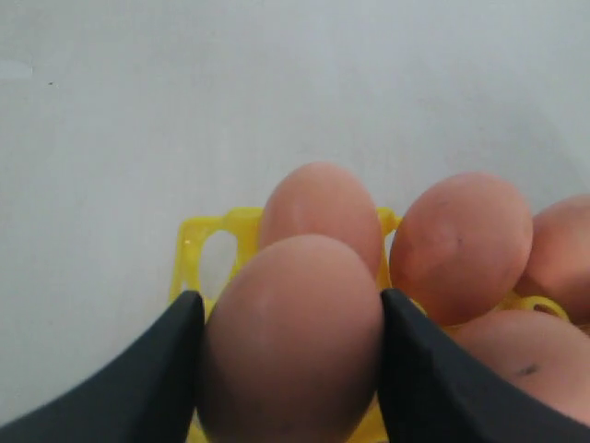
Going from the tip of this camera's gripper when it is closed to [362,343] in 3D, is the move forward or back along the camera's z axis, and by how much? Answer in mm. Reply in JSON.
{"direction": "back", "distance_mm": 27}

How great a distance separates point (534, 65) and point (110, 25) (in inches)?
13.24

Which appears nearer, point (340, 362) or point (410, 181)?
point (340, 362)

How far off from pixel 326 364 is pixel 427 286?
0.07 meters

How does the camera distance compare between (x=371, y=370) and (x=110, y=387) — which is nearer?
(x=110, y=387)

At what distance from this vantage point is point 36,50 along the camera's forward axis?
30.2 centimetres

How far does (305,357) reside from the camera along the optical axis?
8.7cm

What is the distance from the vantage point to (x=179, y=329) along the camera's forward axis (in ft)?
0.32

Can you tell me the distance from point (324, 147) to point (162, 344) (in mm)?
197

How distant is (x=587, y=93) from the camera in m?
0.36

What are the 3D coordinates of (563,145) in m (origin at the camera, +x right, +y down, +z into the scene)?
(0.180, -0.038, 0.306)

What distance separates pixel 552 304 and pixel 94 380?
0.14 meters

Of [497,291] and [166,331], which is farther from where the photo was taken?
[497,291]

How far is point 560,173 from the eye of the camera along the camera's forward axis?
285 millimetres

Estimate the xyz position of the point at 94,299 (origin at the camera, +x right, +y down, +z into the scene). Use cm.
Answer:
(-8.1, 4.0, 18.7)

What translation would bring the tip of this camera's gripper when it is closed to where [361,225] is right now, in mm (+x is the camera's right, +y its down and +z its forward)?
(21, -25, 18)

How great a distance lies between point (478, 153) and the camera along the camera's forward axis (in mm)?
287

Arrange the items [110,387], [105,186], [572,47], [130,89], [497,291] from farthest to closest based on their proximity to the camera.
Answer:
[572,47], [130,89], [105,186], [497,291], [110,387]

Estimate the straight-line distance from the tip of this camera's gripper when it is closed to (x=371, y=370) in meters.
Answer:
0.03

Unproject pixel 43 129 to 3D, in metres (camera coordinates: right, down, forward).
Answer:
(-0.137, -0.040, 0.252)

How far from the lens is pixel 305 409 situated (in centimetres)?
8.8

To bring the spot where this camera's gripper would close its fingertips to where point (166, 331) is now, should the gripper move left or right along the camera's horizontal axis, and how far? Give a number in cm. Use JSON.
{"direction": "left", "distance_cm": 2.6}

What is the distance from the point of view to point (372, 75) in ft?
1.10

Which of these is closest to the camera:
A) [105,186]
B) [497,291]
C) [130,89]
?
[497,291]

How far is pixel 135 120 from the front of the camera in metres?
0.27

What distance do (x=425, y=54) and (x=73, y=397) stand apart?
35.9 cm

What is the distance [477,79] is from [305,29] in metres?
0.14
